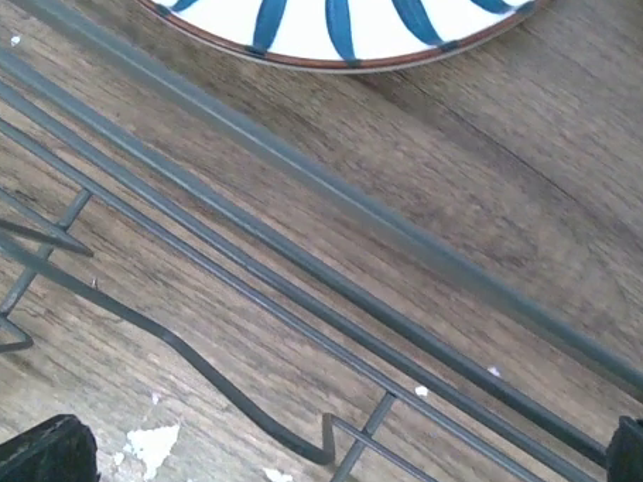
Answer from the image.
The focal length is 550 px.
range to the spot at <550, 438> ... 0.17 m
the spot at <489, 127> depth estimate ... 0.18 m
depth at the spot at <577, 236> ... 0.18 m
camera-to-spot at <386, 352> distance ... 0.18 m
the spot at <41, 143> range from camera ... 0.19 m
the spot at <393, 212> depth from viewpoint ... 0.18 m
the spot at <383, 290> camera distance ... 0.18 m
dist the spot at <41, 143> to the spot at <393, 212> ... 0.12 m
